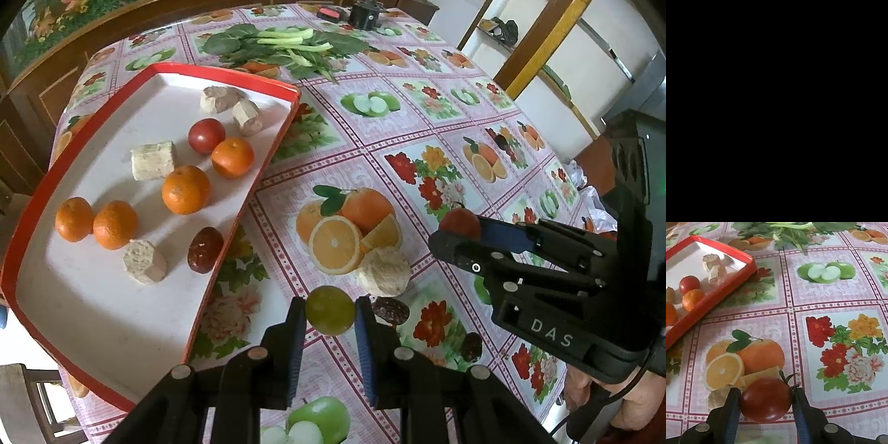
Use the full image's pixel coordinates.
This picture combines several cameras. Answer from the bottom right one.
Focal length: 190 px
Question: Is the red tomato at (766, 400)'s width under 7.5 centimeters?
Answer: yes

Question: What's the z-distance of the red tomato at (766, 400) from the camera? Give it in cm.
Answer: 10.3 centimeters

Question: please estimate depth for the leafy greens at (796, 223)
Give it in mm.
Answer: 307 millimeters

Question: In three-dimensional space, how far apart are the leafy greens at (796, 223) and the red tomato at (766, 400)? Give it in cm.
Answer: 34.7 centimeters

